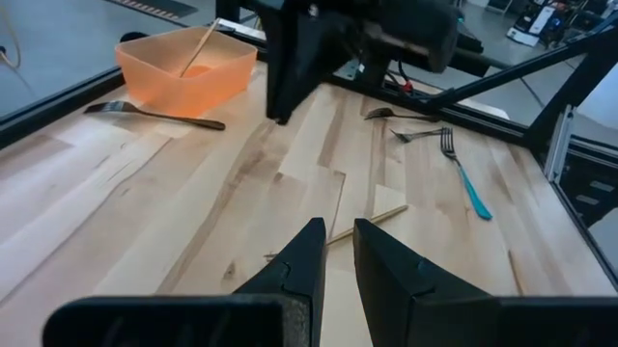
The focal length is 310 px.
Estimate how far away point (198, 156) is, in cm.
38.8
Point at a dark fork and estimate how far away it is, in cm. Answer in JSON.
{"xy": [447, 147], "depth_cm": 55.8}
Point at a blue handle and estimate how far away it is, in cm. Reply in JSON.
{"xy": [481, 210], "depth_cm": 44.1}
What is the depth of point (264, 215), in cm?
34.3
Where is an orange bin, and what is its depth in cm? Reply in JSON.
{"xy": [155, 80], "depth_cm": 41.3}
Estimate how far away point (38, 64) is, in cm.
190.6
